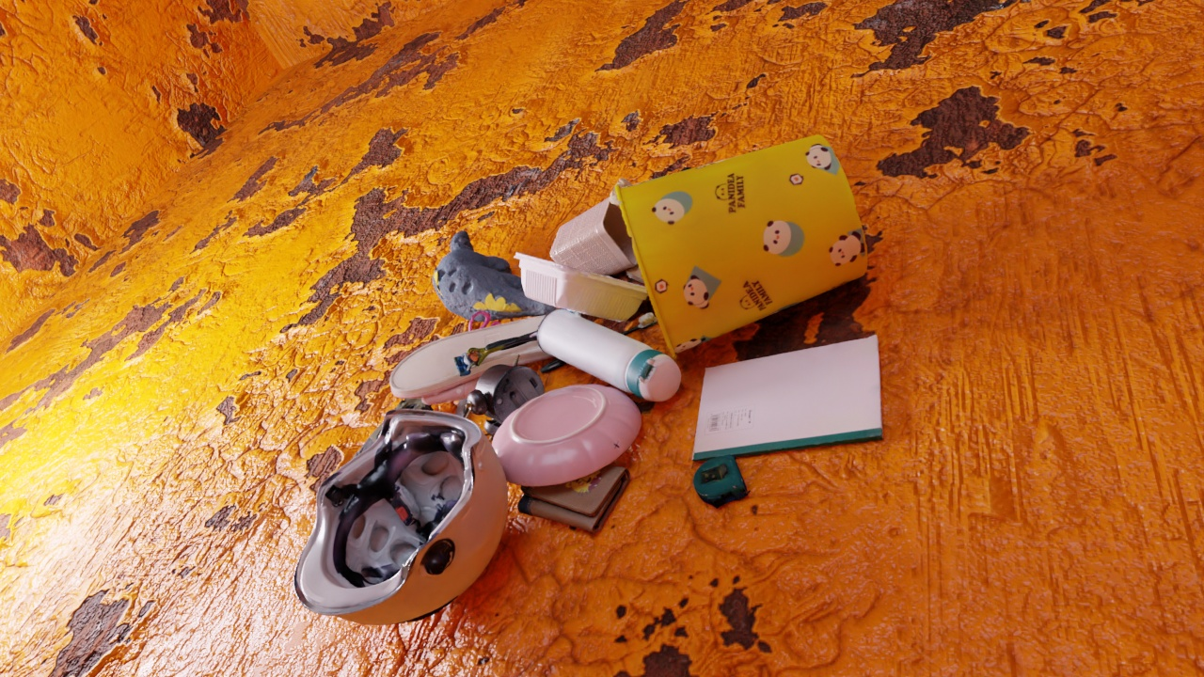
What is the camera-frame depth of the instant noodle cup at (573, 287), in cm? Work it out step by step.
Opposite edges: (515, 258), (647, 293)
Real span parallel to the image plane ≈ 19.1 cm
Span in the image = √((647 − 515)² + (293 − 258)²) = 137 px
Focal length ≈ 860 px
Depth = focal length × real span / span in the image = 860 × 19.1 / 137 = 119.9 cm
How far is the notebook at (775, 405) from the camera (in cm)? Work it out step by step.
Opposite edges: (698, 411), (880, 388)
Real span parallel to the image plane ≈ 20.8 cm
Span in the image = √((880 − 698)² + (411 − 388)²) = 183 px
Depth = focal length × real span / span in the image = 860 × 20.8 / 183 = 97.7 cm
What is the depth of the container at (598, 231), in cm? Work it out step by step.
Opposite edges: (550, 257), (626, 231)
Real span parallel to the image plane ≈ 12.4 cm
Span in the image = √((626 − 550)² + (257 − 231)²) = 80 px
Depth = focal length × real span / span in the image = 860 × 12.4 / 80 = 133.3 cm
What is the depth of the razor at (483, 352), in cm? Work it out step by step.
Opposite edges: (458, 371), (534, 331)
Real span parallel to the image plane ≈ 12.0 cm
Span in the image = √((534 − 458)² + (371 − 331)²) = 86 px
Depth = focal length × real span / span in the image = 860 × 12.0 / 86 = 120.0 cm
